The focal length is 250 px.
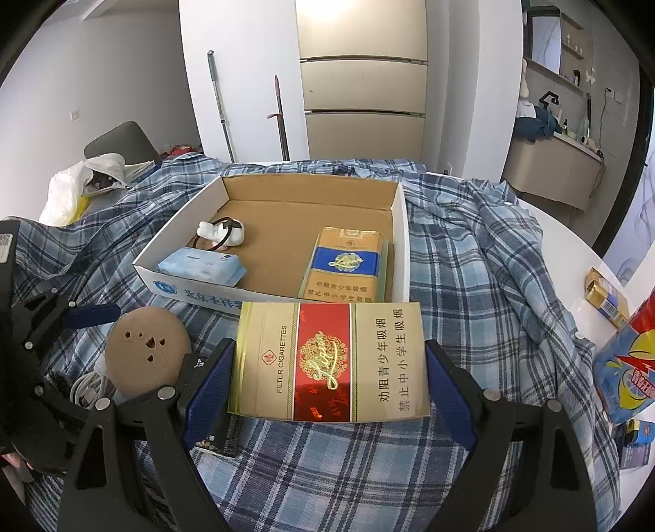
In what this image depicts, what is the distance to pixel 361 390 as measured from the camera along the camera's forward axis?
0.308 ft

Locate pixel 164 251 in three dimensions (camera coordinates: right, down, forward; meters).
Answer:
(-0.171, -0.023, 0.225)

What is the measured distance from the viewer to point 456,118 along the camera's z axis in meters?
1.041

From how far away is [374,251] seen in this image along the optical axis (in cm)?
20.2

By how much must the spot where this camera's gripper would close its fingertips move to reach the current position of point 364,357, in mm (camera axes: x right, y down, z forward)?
(15, -1, -28)

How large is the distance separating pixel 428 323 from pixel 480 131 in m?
1.197

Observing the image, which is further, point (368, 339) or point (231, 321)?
point (231, 321)

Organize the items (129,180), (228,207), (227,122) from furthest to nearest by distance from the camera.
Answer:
1. (227,122)
2. (129,180)
3. (228,207)

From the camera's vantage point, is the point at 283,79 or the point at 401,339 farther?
the point at 283,79

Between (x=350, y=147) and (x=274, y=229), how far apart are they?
0.920 m

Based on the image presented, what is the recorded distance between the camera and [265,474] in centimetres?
11.3

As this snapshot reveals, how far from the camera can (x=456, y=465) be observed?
107mm

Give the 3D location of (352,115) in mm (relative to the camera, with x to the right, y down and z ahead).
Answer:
(108, -667, 912)

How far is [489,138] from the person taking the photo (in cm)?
90.0

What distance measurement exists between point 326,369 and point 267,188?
0.878 feet

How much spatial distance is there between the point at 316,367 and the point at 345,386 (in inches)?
0.58

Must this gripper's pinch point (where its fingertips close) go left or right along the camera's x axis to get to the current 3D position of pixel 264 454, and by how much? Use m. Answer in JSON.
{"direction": "left", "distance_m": 0.040}

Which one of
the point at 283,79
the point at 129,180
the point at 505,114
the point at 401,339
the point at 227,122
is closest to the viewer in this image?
the point at 401,339

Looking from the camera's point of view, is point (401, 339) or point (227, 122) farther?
point (227, 122)

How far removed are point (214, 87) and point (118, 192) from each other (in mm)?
1401

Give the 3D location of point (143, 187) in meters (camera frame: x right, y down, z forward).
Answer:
(-0.334, -0.157, 0.351)

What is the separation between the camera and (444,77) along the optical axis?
1032 mm

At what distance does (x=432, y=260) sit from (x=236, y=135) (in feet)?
5.654

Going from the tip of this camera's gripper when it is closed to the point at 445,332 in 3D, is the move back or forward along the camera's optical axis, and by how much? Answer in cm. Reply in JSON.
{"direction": "forward", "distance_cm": 5.0}

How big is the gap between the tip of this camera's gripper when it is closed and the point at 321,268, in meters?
0.077

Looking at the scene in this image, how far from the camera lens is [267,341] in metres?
0.107

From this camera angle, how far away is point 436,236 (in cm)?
26.1
